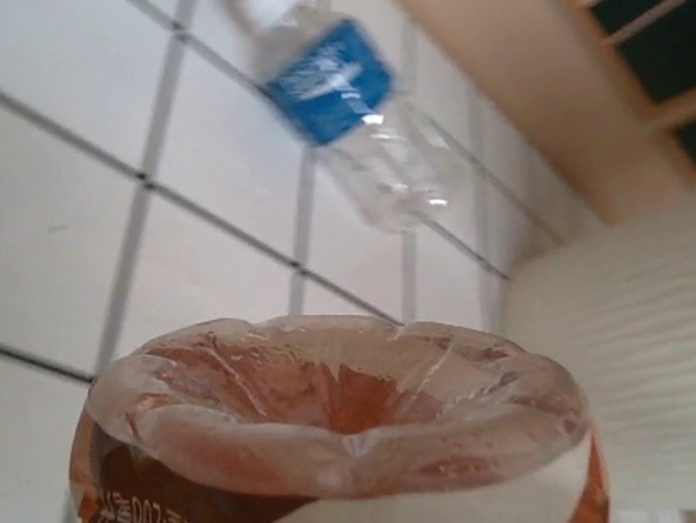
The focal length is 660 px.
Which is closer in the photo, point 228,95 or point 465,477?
point 465,477

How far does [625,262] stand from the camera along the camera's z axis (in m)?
0.471

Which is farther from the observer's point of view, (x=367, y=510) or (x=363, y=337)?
(x=363, y=337)

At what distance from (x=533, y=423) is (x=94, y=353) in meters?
0.222

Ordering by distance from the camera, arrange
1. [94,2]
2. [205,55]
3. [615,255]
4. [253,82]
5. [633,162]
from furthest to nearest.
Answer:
[633,162] > [615,255] > [253,82] > [205,55] > [94,2]

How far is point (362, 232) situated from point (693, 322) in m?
0.215

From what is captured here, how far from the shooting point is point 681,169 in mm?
760

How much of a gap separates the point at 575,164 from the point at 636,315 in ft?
1.125

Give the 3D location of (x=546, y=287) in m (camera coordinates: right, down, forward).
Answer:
(0.152, 0.021, 0.512)

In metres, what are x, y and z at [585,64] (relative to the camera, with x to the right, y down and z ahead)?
(0.221, -0.183, 0.640)

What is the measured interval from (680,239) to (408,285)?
0.600 ft

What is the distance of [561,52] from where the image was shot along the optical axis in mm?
629

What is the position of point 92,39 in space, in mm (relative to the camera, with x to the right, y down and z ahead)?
(-119, -103, 309)

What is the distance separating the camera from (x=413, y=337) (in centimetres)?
9.2

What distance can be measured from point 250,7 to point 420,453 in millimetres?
349

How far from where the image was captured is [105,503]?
2.31 inches

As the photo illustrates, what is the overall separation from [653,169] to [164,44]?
1.975 ft

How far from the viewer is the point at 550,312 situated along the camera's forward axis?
496 mm

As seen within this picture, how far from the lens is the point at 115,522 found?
58 millimetres

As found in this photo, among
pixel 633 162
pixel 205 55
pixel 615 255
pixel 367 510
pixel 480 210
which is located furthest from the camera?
pixel 633 162

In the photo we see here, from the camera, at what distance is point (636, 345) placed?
44.1 centimetres

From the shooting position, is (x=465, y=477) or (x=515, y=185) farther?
(x=515, y=185)

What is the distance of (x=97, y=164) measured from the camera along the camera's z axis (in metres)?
0.287
